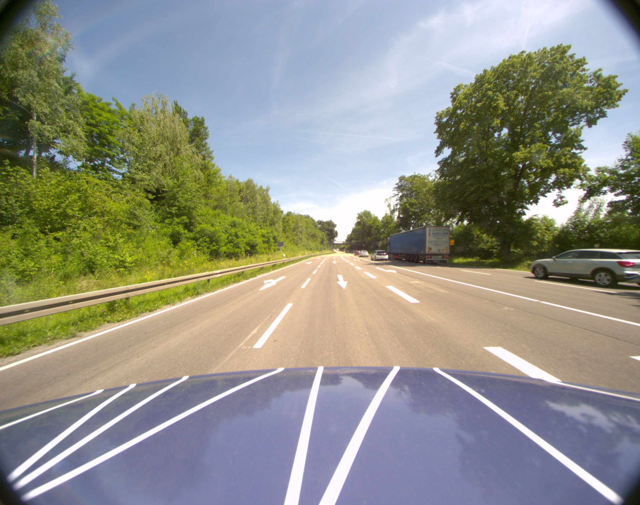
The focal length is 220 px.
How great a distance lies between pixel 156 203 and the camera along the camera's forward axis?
65.8 feet

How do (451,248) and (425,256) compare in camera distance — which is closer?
(451,248)

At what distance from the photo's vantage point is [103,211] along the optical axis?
41.7ft

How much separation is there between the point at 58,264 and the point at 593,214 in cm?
3567

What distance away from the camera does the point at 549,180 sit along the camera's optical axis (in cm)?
1730

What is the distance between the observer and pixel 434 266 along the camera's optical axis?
2127 centimetres

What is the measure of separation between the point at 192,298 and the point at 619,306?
44.0ft

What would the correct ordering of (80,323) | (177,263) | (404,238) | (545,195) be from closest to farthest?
(80,323) → (177,263) → (545,195) → (404,238)

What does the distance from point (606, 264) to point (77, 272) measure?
69.6 ft

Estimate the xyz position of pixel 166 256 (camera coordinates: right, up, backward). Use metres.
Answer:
(-9.87, -0.10, -14.28)

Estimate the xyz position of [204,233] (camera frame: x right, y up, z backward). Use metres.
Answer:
(-10.00, 1.86, -19.20)

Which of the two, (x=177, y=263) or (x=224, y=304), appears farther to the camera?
(x=177, y=263)

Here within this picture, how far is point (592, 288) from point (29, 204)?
79.4ft

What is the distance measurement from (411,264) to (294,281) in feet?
53.5

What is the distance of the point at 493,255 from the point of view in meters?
26.7

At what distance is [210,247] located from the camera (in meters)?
19.7

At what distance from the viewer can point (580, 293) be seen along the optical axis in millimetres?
8099

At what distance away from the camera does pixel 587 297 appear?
24.5ft

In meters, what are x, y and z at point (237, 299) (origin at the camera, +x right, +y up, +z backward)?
(-3.13, -1.65, -8.37)

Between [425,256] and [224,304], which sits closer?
[224,304]

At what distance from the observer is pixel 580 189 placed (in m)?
17.5

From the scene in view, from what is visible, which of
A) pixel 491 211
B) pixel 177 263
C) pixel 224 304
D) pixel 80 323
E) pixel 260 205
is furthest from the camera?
pixel 260 205

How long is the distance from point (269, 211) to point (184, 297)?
131 feet
